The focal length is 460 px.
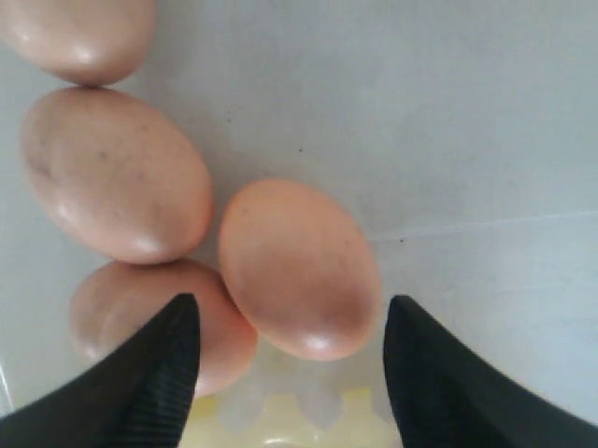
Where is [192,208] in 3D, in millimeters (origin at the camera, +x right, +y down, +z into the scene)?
(-30, 1, 130)

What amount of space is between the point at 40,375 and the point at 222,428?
7.1 centimetres

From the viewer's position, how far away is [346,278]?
0.125 m

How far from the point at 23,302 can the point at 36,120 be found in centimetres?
8.1

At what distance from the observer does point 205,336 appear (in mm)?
130

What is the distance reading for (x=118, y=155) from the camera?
12.0 centimetres

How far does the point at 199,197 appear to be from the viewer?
13.2cm

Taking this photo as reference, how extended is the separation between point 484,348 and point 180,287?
0.380 feet

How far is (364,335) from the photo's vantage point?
0.427 ft

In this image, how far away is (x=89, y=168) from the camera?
119mm

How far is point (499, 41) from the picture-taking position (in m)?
0.146

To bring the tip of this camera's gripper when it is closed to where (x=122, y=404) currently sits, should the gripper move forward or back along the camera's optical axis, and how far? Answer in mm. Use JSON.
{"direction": "back", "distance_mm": 50}

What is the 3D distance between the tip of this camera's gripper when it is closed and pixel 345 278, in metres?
0.019

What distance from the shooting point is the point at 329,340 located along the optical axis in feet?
0.410

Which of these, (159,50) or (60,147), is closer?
(60,147)

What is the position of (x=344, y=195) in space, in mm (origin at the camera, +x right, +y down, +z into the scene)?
(16, -3, 162)

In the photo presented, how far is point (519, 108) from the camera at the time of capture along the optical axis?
0.151 meters

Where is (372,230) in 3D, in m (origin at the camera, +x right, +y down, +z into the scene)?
(0.027, 0.009, 0.164)

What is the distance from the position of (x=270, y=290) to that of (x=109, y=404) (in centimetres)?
5.9

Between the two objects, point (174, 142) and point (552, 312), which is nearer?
point (174, 142)

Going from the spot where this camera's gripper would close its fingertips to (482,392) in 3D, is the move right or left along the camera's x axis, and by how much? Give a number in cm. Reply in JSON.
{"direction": "right", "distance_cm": 3.0}

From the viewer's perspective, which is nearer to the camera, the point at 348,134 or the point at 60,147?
the point at 60,147

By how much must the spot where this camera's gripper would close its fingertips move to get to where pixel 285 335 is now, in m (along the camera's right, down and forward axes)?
(-0.003, 0.004, 0.006)

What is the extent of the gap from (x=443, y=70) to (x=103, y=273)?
12.2 cm

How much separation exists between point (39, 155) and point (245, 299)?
0.213 ft
